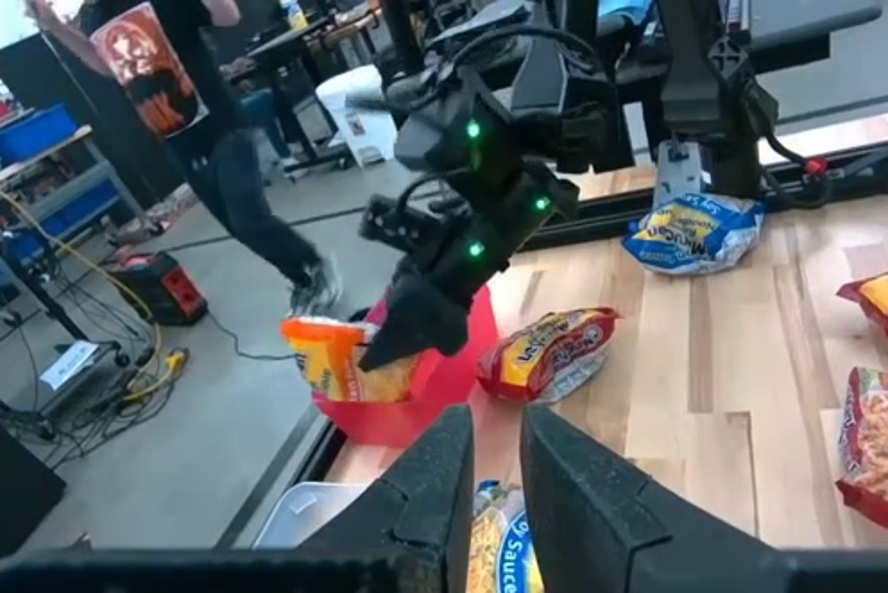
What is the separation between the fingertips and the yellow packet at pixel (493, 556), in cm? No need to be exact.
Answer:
Estimated at 28cm.
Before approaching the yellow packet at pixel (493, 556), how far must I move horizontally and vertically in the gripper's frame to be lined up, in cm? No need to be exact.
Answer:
Shift 2cm to the right and 20cm down.
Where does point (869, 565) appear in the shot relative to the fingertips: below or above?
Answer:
In the shot, point (869, 565) is below the fingertips.
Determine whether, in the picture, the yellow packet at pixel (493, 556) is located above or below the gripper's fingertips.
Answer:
The yellow packet at pixel (493, 556) appears below the gripper's fingertips in the picture.
